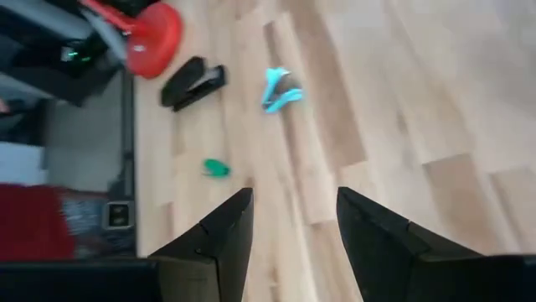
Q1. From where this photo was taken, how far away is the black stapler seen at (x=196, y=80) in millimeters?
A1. Looks like 399 mm.

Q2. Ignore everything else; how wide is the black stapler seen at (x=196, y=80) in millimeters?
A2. 58 mm or so.

